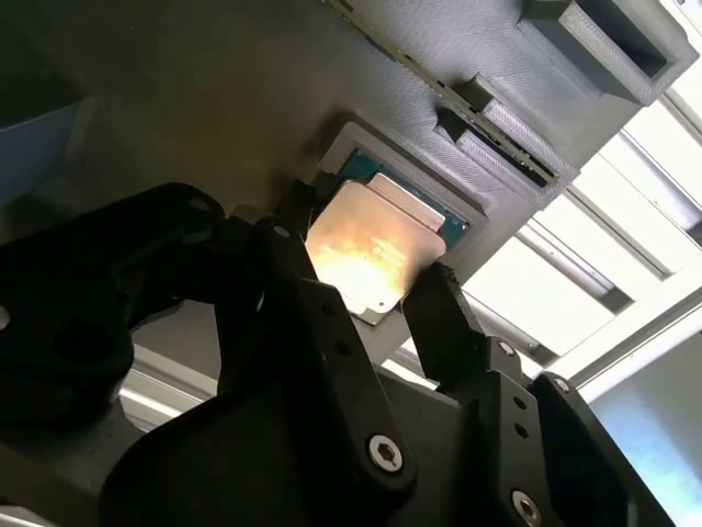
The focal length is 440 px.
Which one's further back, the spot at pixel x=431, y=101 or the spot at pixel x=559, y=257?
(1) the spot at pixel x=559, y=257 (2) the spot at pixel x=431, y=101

(1) the spot at pixel x=559, y=257

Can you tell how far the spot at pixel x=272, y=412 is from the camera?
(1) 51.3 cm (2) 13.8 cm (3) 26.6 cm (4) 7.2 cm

(4) 7.2 cm

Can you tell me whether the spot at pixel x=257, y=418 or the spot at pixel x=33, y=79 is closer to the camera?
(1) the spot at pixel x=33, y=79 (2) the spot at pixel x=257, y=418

(2) the spot at pixel x=257, y=418

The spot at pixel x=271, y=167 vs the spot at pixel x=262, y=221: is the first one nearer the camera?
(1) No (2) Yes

(1) No

